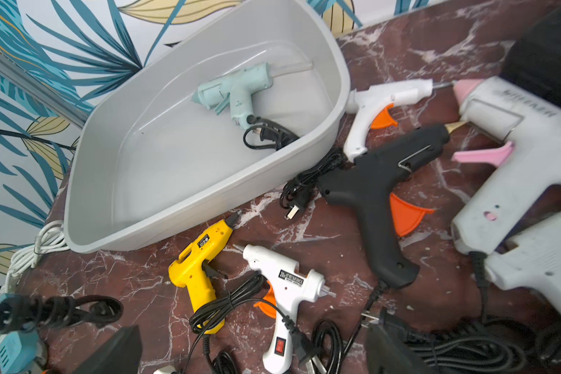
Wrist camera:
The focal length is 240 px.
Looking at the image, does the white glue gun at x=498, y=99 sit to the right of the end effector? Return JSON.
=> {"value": true}
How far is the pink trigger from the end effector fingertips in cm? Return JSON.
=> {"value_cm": 29.9}
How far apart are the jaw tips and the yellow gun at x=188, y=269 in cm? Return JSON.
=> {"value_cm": 26.1}
